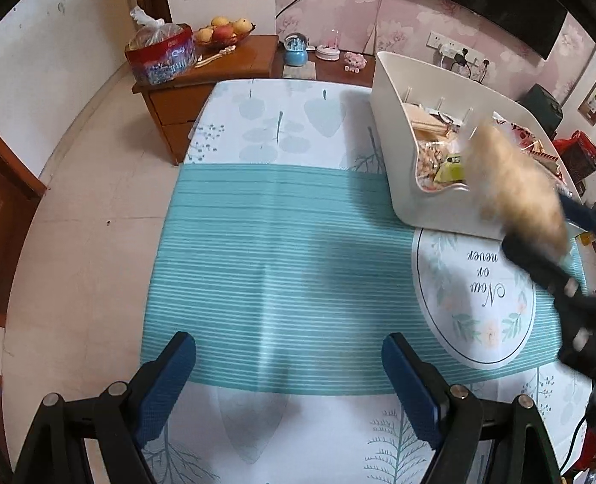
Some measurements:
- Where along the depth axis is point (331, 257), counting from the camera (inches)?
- about 9.4 inches
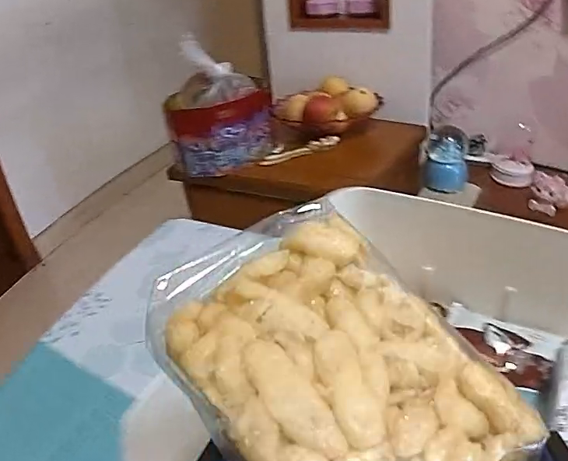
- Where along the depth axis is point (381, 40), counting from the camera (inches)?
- about 43.3 inches
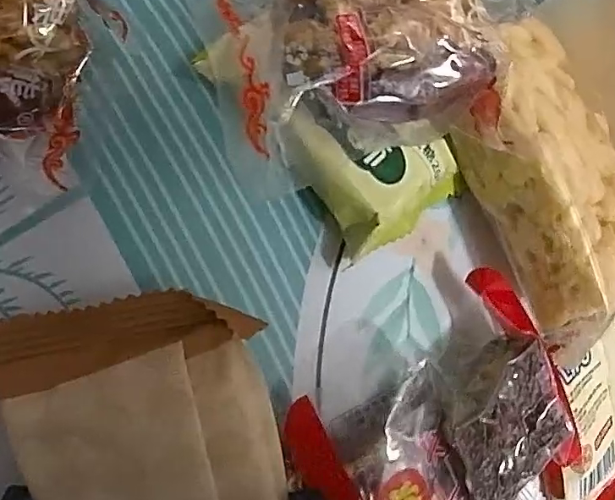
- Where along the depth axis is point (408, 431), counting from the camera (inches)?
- about 4.8 inches
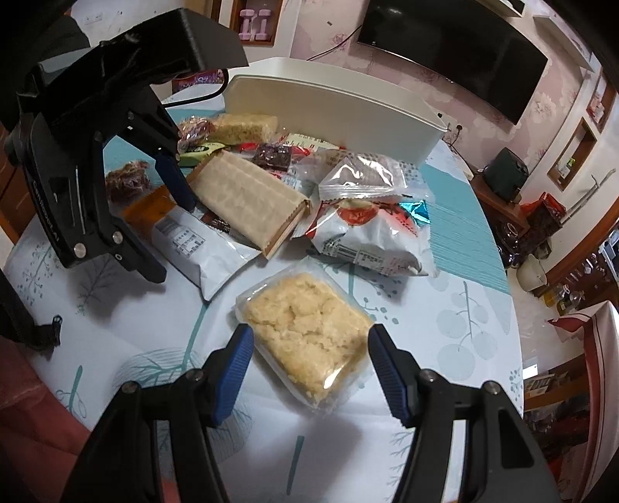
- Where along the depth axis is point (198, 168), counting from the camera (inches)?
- about 7.7 inches
